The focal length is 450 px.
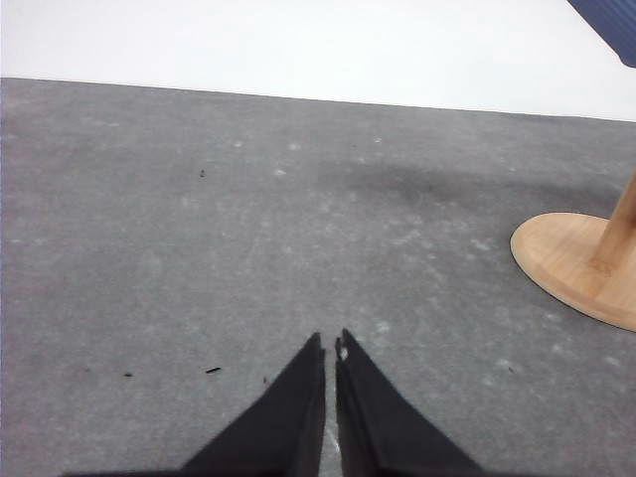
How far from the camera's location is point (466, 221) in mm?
428

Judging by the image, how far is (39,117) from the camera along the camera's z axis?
53.3 centimetres

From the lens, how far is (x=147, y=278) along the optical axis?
0.313 meters

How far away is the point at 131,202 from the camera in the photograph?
39.6 cm

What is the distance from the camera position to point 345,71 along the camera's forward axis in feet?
2.271

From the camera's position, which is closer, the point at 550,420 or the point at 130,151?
the point at 550,420

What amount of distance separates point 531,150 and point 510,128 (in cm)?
8.1

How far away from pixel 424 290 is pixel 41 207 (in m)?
0.318

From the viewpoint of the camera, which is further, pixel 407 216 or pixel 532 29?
pixel 532 29

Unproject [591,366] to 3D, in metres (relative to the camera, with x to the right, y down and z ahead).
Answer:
(0.164, 0.081, 0.286)

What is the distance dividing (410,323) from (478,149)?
0.365 m

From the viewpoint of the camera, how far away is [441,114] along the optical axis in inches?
27.66

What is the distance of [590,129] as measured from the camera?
2.329ft

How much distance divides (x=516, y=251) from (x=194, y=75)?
52.9 centimetres

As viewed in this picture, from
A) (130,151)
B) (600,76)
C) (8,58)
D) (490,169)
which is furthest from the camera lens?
(600,76)

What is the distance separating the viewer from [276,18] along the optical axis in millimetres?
646

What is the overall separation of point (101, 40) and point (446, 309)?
2.010 ft

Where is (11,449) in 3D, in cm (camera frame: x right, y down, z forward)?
(-14.5, 9.6, 20.4)

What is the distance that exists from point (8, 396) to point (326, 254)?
21.7 cm

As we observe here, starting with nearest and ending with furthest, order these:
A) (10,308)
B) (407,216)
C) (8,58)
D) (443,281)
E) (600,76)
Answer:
(10,308)
(443,281)
(407,216)
(8,58)
(600,76)

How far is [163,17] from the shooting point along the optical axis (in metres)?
0.632

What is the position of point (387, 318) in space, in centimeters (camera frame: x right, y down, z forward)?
(3.8, 5.4, 30.3)

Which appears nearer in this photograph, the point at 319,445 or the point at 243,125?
the point at 319,445
